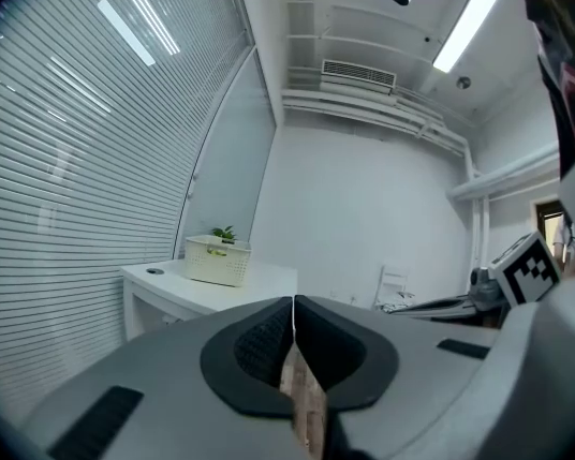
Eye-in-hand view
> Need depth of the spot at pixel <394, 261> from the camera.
Maybe 184.2 centimetres.
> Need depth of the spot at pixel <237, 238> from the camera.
Maybe 149.8 centimetres.
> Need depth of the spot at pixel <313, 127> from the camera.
Maybe 210.6 centimetres.
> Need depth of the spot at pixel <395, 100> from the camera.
Maybe 142.2 centimetres.
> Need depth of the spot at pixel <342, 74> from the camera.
Maybe 132.2 centimetres.
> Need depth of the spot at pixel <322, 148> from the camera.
Maybe 205.2 centimetres.
